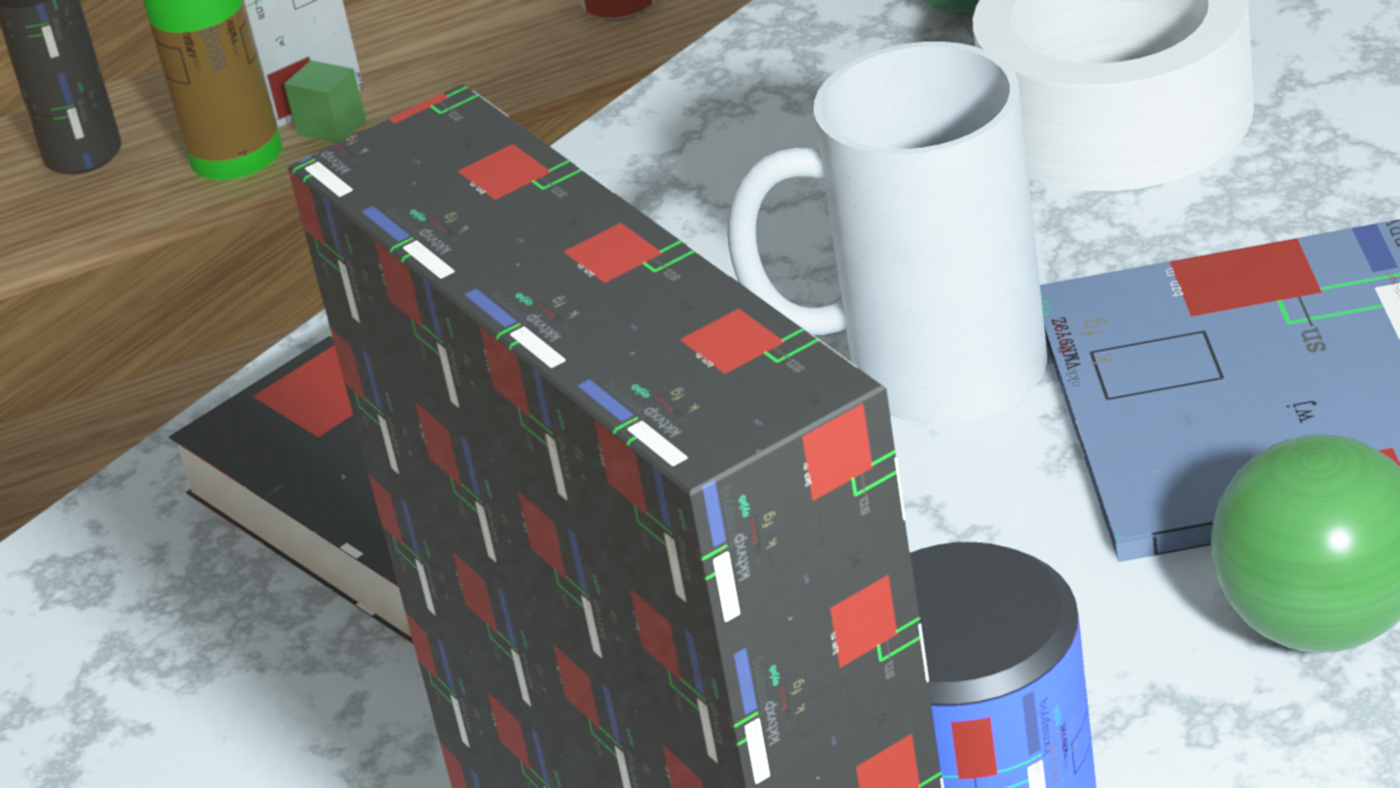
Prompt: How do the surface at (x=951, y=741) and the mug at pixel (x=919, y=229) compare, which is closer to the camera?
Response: surface at (x=951, y=741)

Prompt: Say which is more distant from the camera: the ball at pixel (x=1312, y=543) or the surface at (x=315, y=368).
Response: surface at (x=315, y=368)

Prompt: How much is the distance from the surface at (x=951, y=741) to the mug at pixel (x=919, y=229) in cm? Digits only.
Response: 27.4

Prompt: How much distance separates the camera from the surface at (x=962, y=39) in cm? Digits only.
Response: 137.2

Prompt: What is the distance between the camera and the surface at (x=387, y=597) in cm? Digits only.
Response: 111.7

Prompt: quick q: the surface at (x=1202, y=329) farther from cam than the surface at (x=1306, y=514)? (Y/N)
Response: Y

